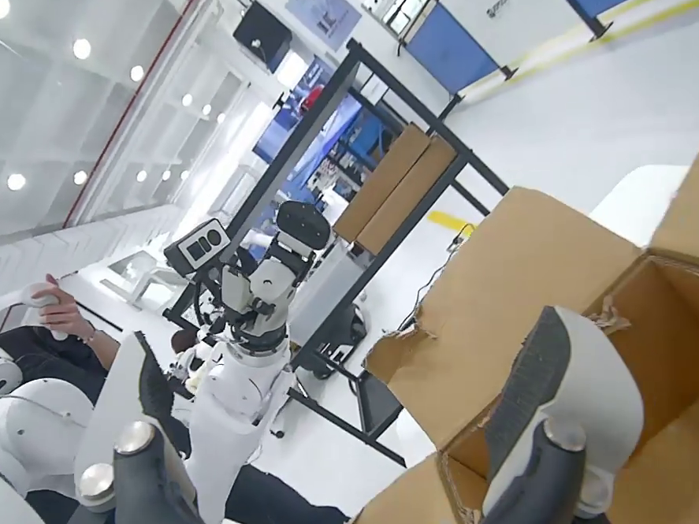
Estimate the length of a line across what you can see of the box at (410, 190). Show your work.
Physical size ≈ 30.3 cm
Endpoints: (365, 249), (447, 143)
Apparent size = √((447 − 365)² + (249 − 143)²) = 134 px
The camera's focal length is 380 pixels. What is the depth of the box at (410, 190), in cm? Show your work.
Distance from the camera = focal length × physical size ÷ apparent size = 380 × 30.3 ÷ 134 = 85.9 cm
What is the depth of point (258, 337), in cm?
39.5
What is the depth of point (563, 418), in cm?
7.8
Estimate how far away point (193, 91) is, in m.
4.945
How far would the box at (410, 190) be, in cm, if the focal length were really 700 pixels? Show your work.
Distance from the camera = focal length × physical size ÷ apparent size = 700 × 30.3 ÷ 134 = 158.3 cm
